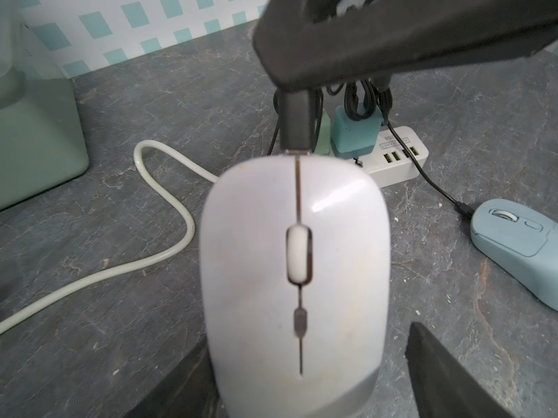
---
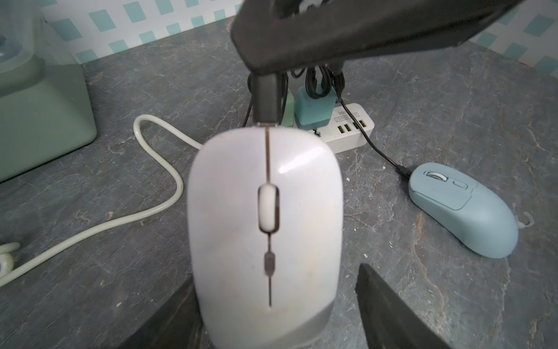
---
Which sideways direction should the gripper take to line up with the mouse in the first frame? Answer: right
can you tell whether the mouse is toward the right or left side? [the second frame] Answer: right
